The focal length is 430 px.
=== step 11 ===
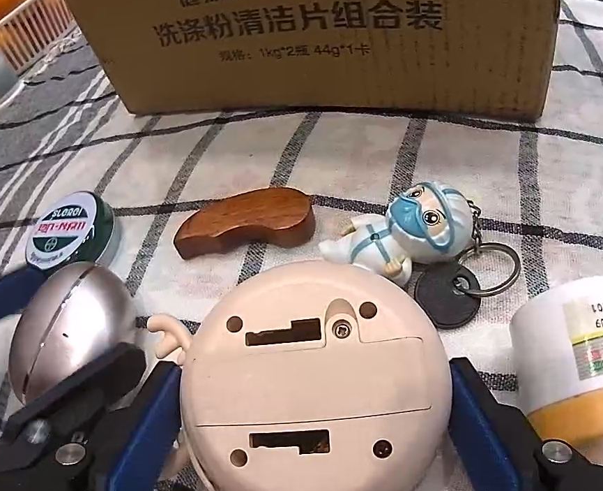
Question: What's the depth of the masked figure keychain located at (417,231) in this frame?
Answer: ~12.7cm

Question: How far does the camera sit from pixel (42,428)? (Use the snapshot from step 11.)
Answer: ~9.2cm

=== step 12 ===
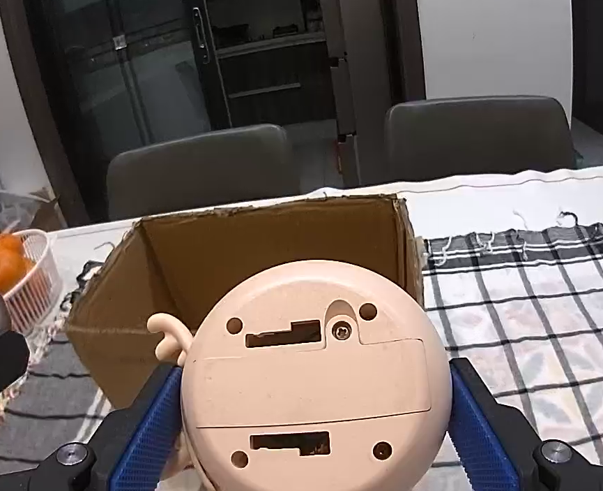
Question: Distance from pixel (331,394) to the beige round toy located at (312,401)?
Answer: ~0.5cm

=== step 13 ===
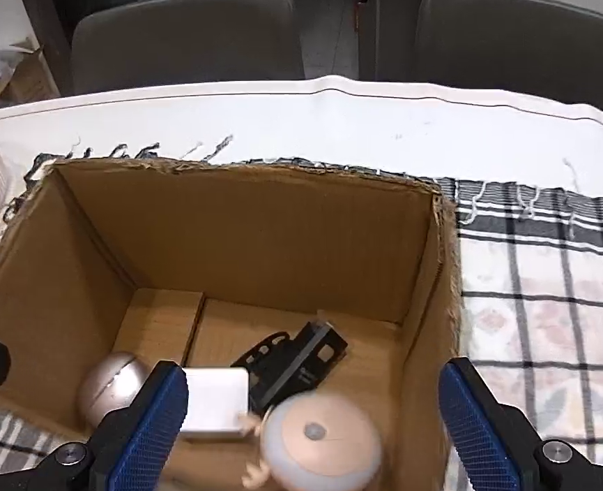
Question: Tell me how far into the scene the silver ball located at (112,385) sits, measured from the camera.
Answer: ~25.9cm

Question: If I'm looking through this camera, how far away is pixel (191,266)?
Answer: ~29.9cm

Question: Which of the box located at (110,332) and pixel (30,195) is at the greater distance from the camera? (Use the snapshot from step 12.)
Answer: pixel (30,195)

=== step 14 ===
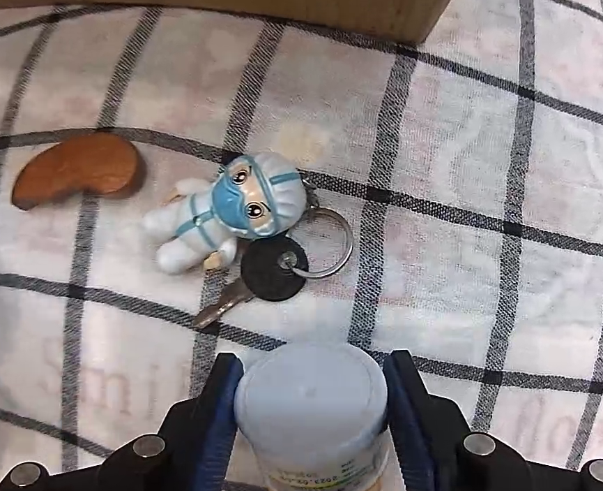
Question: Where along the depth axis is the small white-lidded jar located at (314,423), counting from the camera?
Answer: ~9.5cm

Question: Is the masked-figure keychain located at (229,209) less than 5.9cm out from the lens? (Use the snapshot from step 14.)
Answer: nope

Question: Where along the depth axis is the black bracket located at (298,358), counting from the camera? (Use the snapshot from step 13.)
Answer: ~26.4cm

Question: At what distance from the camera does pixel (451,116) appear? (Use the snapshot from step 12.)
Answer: ~71.5cm

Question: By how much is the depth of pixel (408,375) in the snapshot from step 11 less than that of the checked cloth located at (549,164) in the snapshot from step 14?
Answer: 5.5cm

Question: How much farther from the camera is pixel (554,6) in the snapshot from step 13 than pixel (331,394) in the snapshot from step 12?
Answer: 38.3cm

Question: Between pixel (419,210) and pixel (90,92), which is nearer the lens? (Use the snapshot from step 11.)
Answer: pixel (419,210)

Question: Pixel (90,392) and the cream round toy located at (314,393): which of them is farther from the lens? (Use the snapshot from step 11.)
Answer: pixel (90,392)

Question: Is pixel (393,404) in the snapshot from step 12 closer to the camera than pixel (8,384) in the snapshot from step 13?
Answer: yep

